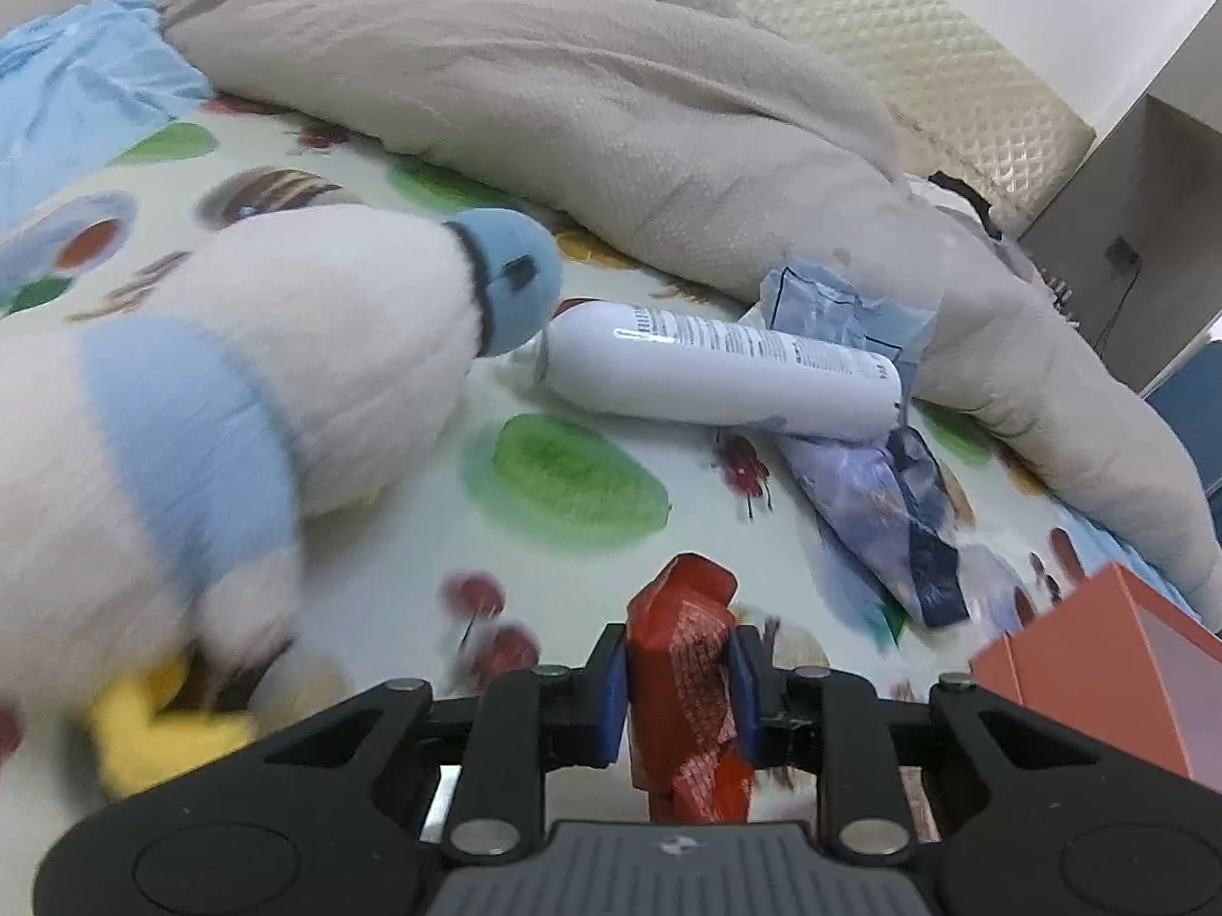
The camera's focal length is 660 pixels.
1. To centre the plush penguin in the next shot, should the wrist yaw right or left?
Left.
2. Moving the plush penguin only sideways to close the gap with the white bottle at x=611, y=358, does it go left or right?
Right.
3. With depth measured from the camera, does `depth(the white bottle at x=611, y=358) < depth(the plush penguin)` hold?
No.
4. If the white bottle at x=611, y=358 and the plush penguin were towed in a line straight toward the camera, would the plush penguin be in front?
Yes.
